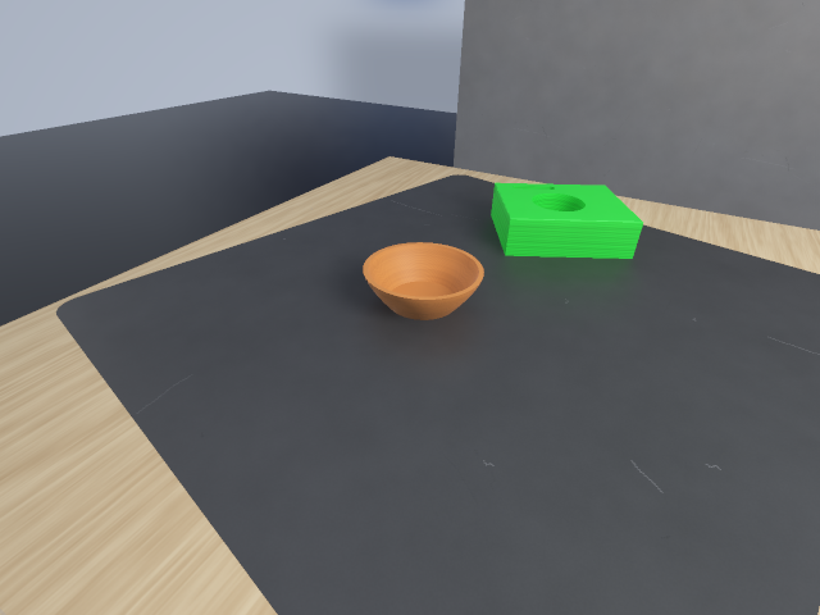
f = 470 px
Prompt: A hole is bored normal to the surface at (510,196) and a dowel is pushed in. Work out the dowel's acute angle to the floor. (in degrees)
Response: Approximately 89 degrees

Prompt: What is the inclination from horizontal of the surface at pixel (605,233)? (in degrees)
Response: Approximately 90 degrees

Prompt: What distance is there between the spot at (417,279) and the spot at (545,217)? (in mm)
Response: Approximately 109mm

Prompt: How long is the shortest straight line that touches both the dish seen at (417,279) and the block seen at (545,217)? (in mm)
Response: Approximately 56mm

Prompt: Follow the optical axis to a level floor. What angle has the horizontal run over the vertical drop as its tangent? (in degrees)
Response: Approximately 57 degrees

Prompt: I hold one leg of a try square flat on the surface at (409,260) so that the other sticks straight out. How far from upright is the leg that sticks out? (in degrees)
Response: Approximately 58 degrees

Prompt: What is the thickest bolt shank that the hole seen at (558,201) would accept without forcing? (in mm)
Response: Approximately 41mm

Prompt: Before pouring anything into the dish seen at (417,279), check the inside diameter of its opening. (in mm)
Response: Approximately 68mm

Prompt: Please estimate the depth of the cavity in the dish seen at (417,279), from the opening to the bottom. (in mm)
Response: Approximately 21mm

